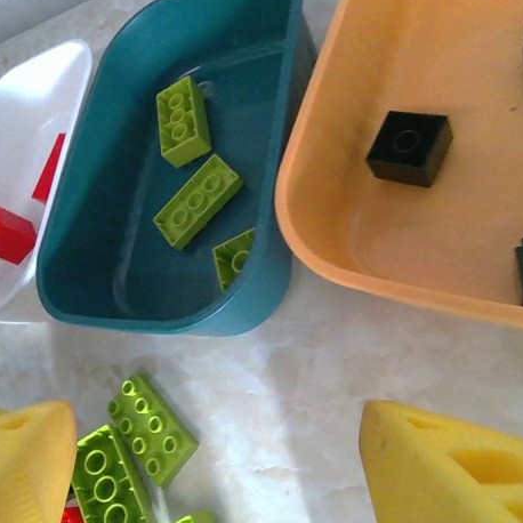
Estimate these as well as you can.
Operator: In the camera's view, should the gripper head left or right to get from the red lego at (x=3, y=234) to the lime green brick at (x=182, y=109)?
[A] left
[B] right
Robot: B
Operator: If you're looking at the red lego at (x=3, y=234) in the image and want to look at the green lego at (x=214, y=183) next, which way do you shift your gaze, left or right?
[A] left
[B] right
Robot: B
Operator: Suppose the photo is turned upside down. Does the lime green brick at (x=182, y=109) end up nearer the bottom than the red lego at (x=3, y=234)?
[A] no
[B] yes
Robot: B
